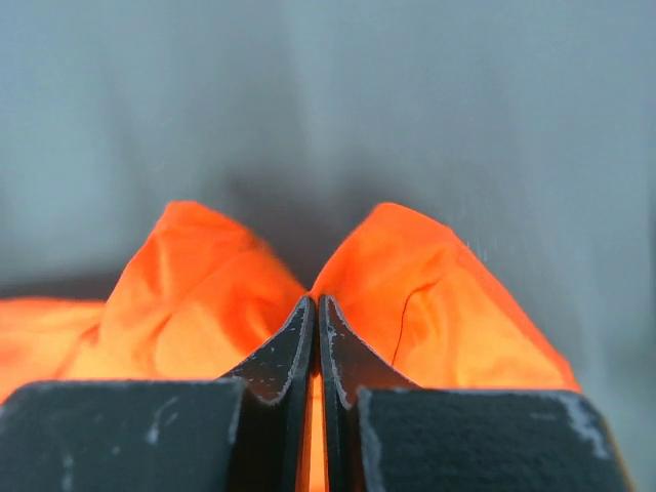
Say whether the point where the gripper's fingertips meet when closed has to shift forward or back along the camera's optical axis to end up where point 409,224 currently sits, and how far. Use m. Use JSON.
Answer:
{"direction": "forward", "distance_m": 0.052}

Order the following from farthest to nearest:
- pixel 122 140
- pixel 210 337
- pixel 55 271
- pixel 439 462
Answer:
pixel 55 271 → pixel 122 140 → pixel 210 337 → pixel 439 462

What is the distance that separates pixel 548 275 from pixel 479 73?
11.9 cm

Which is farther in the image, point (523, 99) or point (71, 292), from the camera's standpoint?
point (71, 292)

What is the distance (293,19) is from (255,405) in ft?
0.746

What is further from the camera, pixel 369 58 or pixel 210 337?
pixel 369 58

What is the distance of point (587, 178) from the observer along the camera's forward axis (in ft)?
0.711

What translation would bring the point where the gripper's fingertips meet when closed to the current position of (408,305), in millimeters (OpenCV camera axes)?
(43, 7, 47)

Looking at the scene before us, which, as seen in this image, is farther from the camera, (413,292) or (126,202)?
(126,202)

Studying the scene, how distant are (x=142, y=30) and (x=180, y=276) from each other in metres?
0.143

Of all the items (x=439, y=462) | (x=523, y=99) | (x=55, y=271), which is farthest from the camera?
(x=55, y=271)

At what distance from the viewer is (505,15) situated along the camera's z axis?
205 millimetres

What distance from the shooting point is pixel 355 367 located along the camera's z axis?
8.3 cm

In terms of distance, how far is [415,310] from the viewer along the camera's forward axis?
0.646 ft

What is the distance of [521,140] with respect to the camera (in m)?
0.217

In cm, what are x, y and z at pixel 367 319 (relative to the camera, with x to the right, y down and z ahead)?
(1.9, 3.3, 19.1)

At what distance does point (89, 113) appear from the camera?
0.776ft

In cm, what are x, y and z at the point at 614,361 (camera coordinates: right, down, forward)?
(16.9, 6.6, 23.5)

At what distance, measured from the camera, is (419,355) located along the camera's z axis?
0.199 m

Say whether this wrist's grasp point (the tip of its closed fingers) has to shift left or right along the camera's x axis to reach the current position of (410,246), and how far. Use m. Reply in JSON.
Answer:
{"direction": "right", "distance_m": 0.043}

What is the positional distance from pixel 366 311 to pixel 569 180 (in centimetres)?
13.5

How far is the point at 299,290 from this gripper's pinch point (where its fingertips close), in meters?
0.070

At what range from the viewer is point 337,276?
18.8 cm

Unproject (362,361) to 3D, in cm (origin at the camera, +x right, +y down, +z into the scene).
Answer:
(0.7, 2.4, 8.6)

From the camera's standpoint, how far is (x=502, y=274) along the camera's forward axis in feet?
0.758

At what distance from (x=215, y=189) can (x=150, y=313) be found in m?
0.082

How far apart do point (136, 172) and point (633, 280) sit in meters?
0.296
